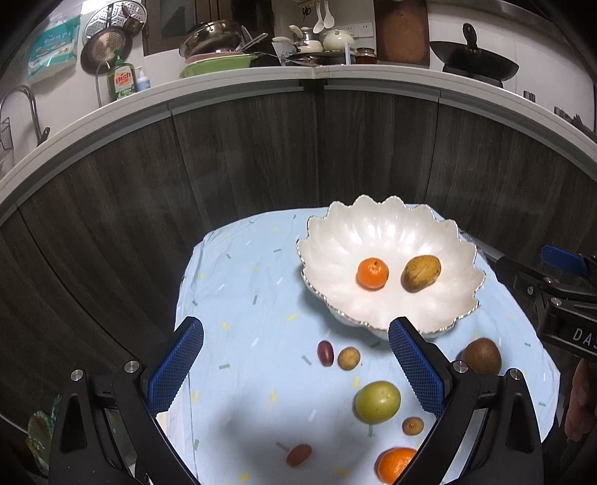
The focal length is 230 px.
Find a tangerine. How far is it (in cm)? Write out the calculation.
Pixel: (372, 273)
Edges: (369, 289), (376, 257)
Size in the image = √((376 − 369)² + (289 − 257)²) = 33 px
Real size ≈ 4.6 cm
Depth = focal length × real size / size in the image = 230 × 4.6 / 33 = 32.1 cm
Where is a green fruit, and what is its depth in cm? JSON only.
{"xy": [378, 400], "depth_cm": 17.8}
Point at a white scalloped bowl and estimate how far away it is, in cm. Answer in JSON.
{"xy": [388, 231], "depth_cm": 39.8}
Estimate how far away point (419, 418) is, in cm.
17.0
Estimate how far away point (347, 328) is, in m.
0.29
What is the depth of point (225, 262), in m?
0.39
